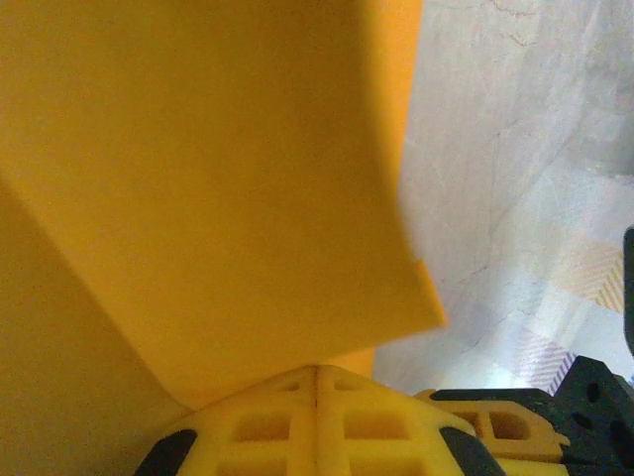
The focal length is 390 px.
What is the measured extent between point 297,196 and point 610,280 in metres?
0.630

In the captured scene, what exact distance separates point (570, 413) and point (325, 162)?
0.388 feet

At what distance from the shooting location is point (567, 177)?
7.20 inches

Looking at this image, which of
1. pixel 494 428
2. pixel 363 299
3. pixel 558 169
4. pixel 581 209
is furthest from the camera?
pixel 581 209

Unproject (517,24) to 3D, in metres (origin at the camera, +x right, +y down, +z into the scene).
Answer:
(0.052, -0.054, 0.097)

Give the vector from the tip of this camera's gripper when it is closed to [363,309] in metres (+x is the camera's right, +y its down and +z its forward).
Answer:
(0.012, -0.017, 0.005)

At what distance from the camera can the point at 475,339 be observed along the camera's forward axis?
0.184 m

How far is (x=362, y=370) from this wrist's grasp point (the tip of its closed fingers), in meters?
0.023

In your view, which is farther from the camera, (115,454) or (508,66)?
(508,66)

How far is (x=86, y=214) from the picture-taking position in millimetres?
45

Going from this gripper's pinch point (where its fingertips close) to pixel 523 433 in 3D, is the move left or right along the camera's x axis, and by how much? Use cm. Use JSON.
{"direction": "right", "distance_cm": 6.3}

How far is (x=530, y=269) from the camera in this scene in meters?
0.204

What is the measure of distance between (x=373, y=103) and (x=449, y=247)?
2.61 inches

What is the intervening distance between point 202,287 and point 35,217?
25 millimetres

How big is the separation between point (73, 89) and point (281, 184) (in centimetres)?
3.1

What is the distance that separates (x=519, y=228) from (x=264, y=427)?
0.140 metres

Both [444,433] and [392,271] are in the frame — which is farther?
[392,271]

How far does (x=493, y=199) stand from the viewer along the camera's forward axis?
131 mm

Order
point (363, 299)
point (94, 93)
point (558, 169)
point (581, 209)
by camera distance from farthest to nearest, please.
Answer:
point (581, 209) → point (558, 169) → point (363, 299) → point (94, 93)

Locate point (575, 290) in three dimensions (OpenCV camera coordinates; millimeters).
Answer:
(238, 46, 348)

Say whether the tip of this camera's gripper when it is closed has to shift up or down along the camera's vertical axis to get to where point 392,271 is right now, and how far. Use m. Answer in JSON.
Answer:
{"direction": "up", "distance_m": 0.027}

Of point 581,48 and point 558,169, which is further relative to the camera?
point 558,169

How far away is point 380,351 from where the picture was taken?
0.117 metres

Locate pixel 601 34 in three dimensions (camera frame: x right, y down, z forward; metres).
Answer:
(0.106, -0.074, 0.140)

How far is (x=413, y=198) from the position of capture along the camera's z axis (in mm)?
95

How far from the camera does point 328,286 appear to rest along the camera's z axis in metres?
0.084

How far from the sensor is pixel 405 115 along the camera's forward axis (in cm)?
8.0
